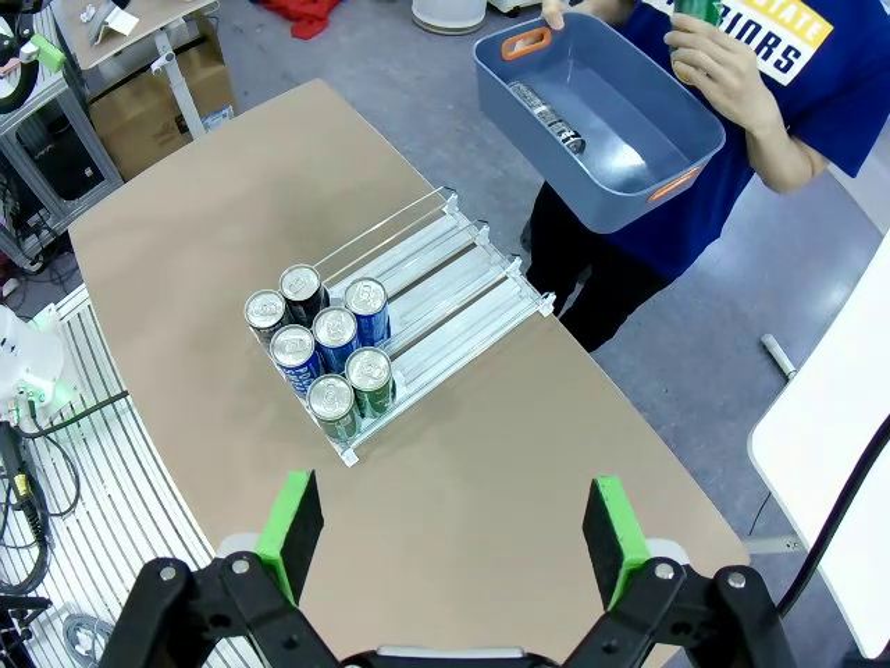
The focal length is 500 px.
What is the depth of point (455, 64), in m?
2.17
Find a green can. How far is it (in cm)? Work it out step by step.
Location: (369, 368)
Endpoints: (353, 386), (391, 377)
Apparent size = √((391 - 353)² + (386 - 377)²) = 39 px
Physical size ≈ 4.3 cm
Depth = focal length · physical size / apparent size = 500 · 4.3 / 39 = 55.1 cm
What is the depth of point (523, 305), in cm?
74.3
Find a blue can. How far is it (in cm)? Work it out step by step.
Location: (335, 327)
Endpoints: (317, 342), (356, 337)
Apparent size = √((356 - 317)² + (342 - 337)²) = 39 px
Physical size ≈ 4.4 cm
Depth = focal length · physical size / apparent size = 500 · 4.4 / 39 = 56.4 cm
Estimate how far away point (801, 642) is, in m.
1.34
